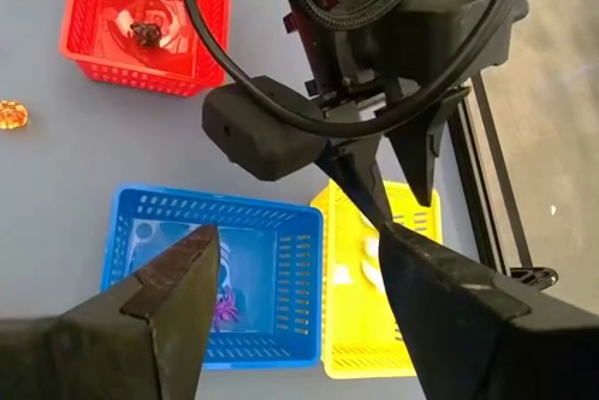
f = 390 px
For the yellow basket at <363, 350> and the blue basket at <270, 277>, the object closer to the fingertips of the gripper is the blue basket.
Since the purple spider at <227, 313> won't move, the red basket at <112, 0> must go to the right in the image to meet it.
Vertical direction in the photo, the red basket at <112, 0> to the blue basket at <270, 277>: down.
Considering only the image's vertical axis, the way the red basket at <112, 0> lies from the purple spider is up.
